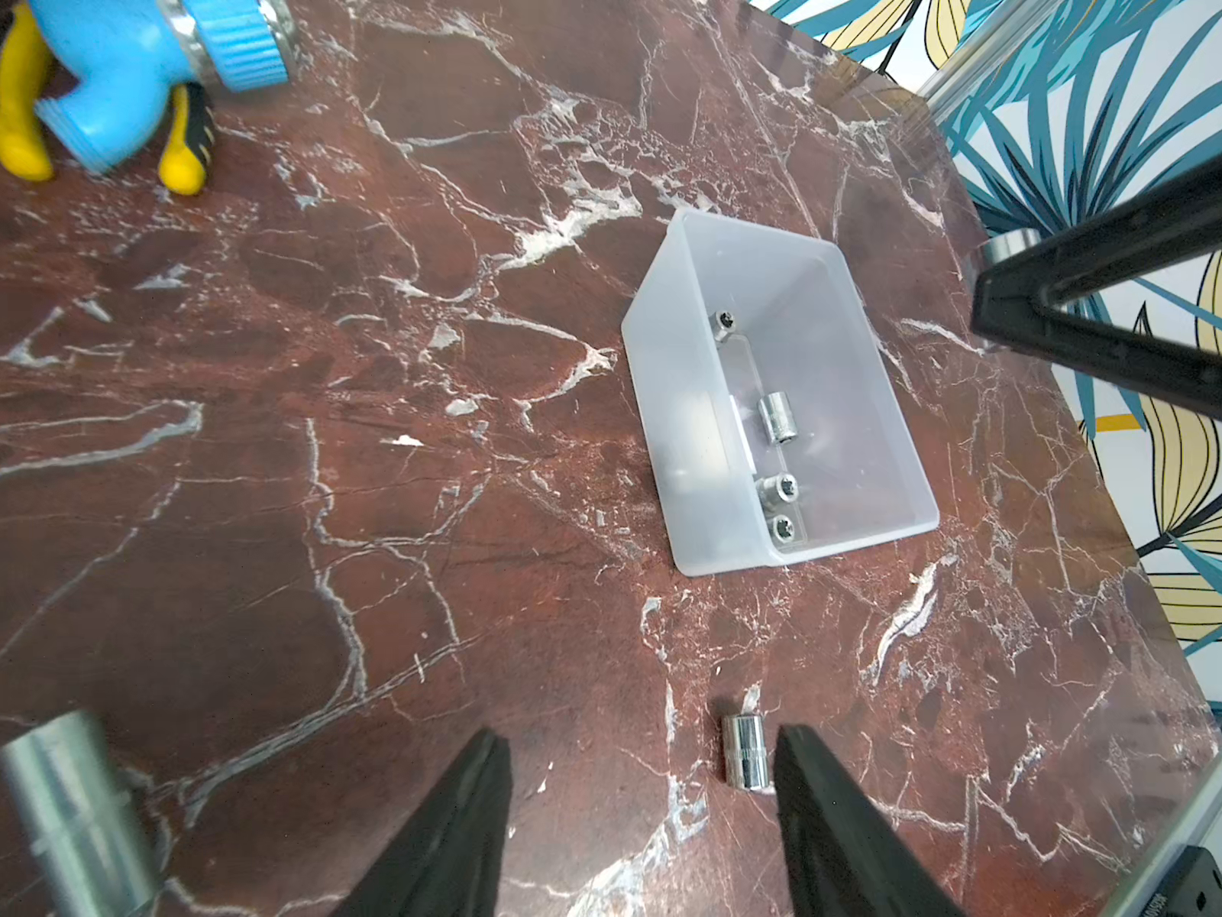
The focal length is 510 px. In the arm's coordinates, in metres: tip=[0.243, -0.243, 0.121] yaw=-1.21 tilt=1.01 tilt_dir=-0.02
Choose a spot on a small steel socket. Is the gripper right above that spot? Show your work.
Small steel socket: pixel (777, 415)
Where the gripper would land: (483, 730)
Error right in the picture ≈ 0.140 m
Error up in the picture ≈ 0.147 m
Picture right, in the arm's axes = (cos(yaw), sin(yaw)) = (cos(-1.21), sin(-1.21)) = (0.353, -0.936)
Picture up, in the arm's axes = (-sin(yaw), cos(yaw)) = (0.936, 0.353)
Move = error right × picture right + error up × picture up = 0.140 × (0.353, -0.936) + 0.147 × (0.936, 0.353) = (0.187, -0.079) m
Goal = tip + move = (0.243, -0.243) + (0.187, -0.079) = (0.430, -0.322) m
Distance to move = √(0.187² + (-0.079)²) = 0.203 m
Lined up (within 0.02 m)? 0.203 ≥ 0.02, so no
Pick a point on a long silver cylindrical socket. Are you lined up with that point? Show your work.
Long silver cylindrical socket: pixel (747, 766)
Where the gripper would land: (483, 730)
Error right in the picture ≈ 0.105 m
Error up in the picture ≈ -0.013 m
Picture right, in the arm's axes = (cos(yaw), sin(yaw)) = (cos(-1.21), sin(-1.21)) = (0.353, -0.936)
Picture up, in the arm's axes = (-sin(yaw), cos(yaw)) = (0.936, 0.353)
Move = error right × picture right + error up × picture up = 0.105 × (0.353, -0.936) + (-0.013) × (0.936, 0.353) = (0.025, -0.103) m
Goal = tip + move = (0.243, -0.243) + (0.025, -0.103) = (0.268, -0.346) m
Distance to move = √(0.025² + (-0.103)²) = 0.106 m
Lined up (within 0.02 m)? 0.106 ≥ 0.02, so no
